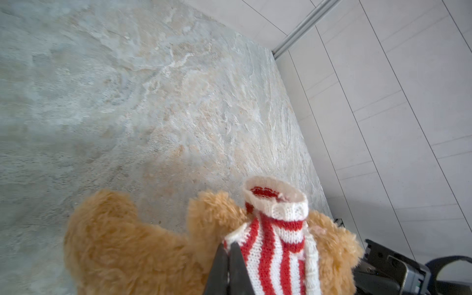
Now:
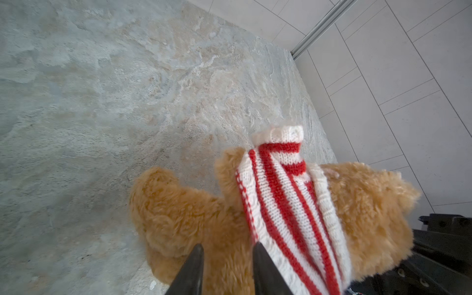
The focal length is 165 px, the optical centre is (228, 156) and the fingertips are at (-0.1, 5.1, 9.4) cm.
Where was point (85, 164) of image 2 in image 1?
[10, 194]
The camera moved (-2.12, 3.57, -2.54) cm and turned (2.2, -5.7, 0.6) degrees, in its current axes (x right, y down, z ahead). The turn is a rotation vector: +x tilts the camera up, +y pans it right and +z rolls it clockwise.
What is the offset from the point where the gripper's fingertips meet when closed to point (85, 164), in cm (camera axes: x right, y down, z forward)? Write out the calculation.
Match in image 1: (10, 194)
Lens distortion: small
Corrected for the turn = (10, 194) rotated by (-2.2, 5.7, -0.6) degrees = (49, 198)
Parallax in x = 49 - 85 = -36 px
Pixels from centre = 49 - 228 = -179 px
Depth = (focal length · move right - pixels from centre · move ahead) / parallax = (165 · (-2.12) - (-179) · (-2.54)) / (-36) = (-349.8 - 454.66) / (-36) = -804.46 / (-36) = 22.3 cm
Right of the camera ≈ -19.2 cm
Down from the camera ≈ 0.9 cm
From the fingertips = (right, down, depth) - fingertips = (-19.2, 0.9, 22.3) - (-0.1, 5.1, 9.4) = (-19.1, -4.2, 12.9) cm
Between the fingers? no
